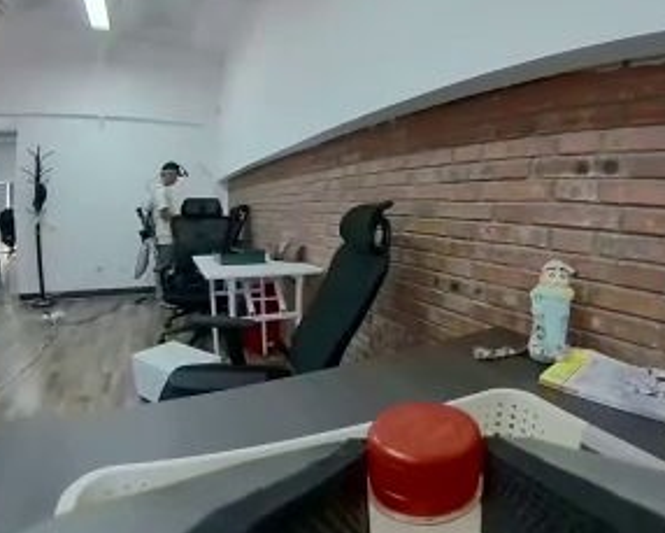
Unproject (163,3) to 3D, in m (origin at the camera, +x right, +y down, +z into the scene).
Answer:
(-1.894, -2.703, 3.170)

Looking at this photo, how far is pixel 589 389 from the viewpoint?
498 mm

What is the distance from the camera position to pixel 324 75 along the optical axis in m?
1.569

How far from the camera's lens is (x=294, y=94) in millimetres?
1940

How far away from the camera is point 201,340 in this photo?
2840 millimetres

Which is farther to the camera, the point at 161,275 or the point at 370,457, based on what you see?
the point at 161,275

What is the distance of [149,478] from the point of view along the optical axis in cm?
20.5

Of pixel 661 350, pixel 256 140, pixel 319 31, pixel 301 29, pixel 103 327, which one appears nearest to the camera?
pixel 661 350

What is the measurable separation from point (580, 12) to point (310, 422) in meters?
0.920

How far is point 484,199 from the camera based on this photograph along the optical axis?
0.936 m

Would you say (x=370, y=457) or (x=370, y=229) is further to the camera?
(x=370, y=229)

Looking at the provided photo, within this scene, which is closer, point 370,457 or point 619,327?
point 370,457

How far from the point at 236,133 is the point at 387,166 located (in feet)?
8.223

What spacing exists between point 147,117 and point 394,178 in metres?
4.014

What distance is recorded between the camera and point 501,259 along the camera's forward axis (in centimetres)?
89.2

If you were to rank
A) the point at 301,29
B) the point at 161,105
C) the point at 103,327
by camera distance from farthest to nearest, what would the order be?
1. the point at 161,105
2. the point at 103,327
3. the point at 301,29

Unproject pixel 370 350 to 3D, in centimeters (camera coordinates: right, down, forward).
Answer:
(16.3, 37.4, 154.0)

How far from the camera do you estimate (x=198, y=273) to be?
277.0cm

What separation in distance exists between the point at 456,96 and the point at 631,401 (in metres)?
0.915

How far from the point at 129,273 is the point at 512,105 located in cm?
456.1

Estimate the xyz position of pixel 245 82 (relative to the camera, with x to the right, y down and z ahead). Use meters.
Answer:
(-0.850, -1.669, 3.080)

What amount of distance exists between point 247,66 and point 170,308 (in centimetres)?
250.9

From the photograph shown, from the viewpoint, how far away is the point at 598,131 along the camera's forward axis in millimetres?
615
